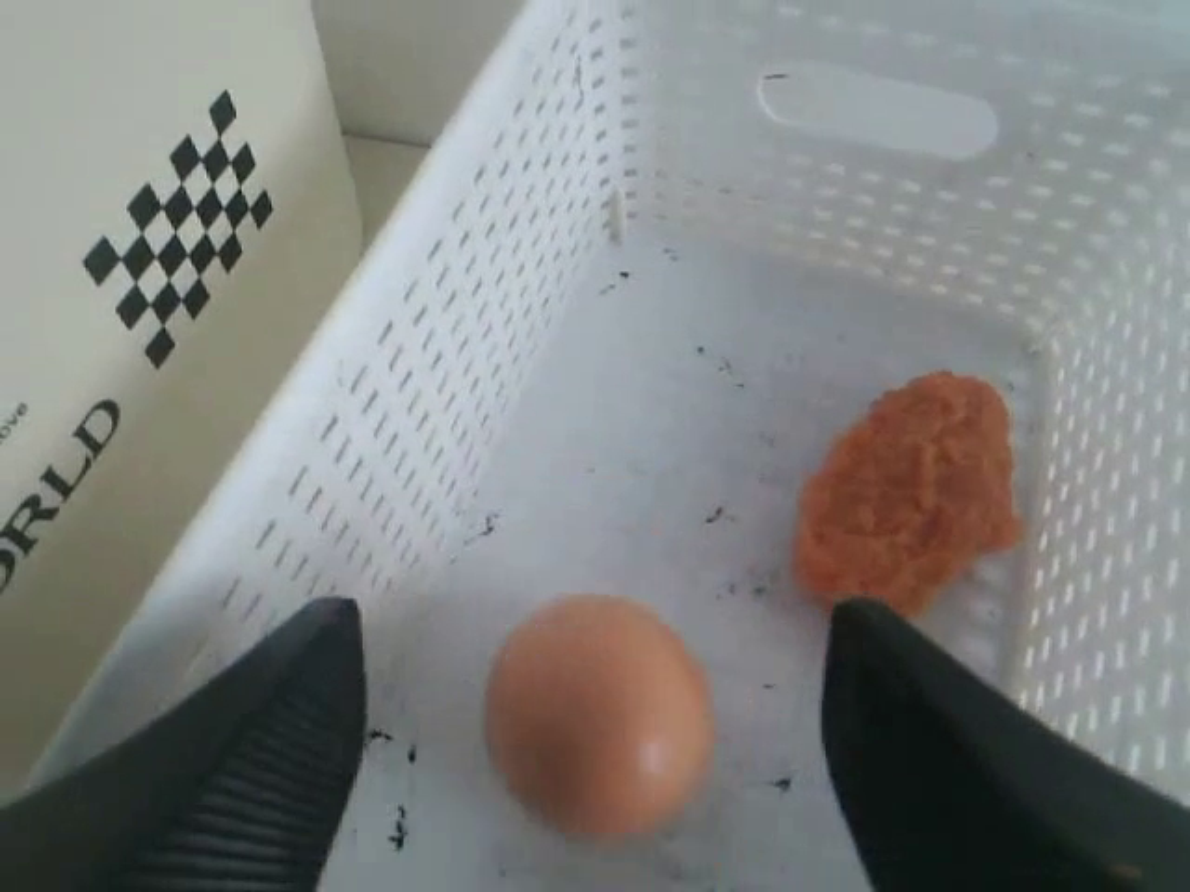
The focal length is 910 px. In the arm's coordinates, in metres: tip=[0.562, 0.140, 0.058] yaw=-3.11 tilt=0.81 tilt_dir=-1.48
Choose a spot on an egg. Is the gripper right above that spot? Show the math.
Egg: at (599, 716)
Going straight down, the gripper lands at: (608, 707)
Error right in the image: about -0.002 m
Error up in the image: about -0.001 m
Image right, in the arm's axes = (cos(yaw), sin(yaw)) = (cos(-3.11), sin(-3.11)) = (-1.000, -0.032)
Image up, in the arm's axes = (-sin(yaw), cos(yaw)) = (0.032, -1.000)
Move = error right * image right + error up * image up = -0.002 * (-1.000, -0.032) + (-0.001) * (0.032, -1.000) = (0.002, 0.001) m
Target = tip + move = (0.562, 0.140) + (0.002, 0.001) = (0.564, 0.141) m
Distance to move = sqrt(0.002^2 + 0.001^2) = 0.002 m
Lined up (within 0.02 m)? 0.002 < 0.02, so yes
